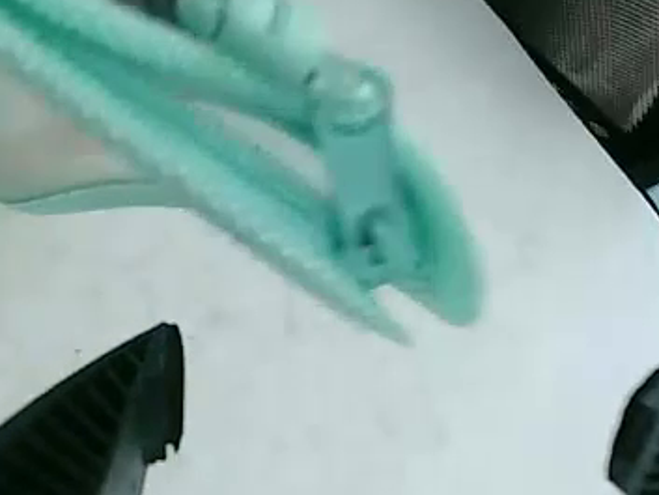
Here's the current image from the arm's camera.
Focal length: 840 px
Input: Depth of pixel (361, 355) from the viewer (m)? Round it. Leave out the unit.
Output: 0.37
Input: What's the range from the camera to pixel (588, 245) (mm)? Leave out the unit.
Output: 494
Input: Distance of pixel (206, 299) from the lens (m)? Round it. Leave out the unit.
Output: 0.33
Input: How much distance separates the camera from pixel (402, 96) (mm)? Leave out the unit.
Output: 453
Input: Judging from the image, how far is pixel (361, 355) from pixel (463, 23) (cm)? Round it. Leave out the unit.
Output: 24
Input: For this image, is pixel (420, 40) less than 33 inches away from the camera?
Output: Yes.
